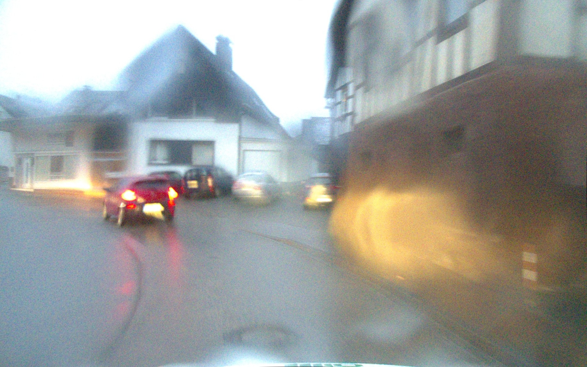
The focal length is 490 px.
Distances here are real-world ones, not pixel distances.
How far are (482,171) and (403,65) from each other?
11.7ft

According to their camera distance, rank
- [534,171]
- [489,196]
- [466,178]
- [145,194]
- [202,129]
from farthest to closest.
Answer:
1. [202,129]
2. [145,194]
3. [466,178]
4. [489,196]
5. [534,171]

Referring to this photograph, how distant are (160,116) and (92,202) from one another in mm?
7052

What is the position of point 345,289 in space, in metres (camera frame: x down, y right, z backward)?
(1.49, 0.68, -7.10)

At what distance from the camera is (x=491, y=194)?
22.4 ft

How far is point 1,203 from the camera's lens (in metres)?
36.9

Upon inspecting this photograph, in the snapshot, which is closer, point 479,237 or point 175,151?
point 479,237

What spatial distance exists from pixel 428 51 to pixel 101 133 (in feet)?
88.3

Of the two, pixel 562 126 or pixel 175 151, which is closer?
pixel 562 126

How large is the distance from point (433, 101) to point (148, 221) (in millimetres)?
9341

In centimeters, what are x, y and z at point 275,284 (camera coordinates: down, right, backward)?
(148, -34, -741)

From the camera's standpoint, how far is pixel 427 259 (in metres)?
8.56

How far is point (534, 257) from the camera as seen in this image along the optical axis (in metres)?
6.36

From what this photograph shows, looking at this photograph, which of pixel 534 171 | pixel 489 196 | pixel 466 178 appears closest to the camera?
pixel 534 171

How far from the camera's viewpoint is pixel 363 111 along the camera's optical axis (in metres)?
12.6

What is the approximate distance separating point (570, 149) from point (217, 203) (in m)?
19.5

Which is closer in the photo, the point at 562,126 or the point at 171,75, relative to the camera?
the point at 562,126

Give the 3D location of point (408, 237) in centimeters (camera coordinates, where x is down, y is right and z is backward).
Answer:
(104, 211, -946)

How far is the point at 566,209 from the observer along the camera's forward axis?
6.45 m

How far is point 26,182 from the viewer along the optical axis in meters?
35.1

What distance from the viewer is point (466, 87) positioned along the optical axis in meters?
7.44

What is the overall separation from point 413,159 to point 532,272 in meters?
3.74

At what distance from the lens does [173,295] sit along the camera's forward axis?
678cm
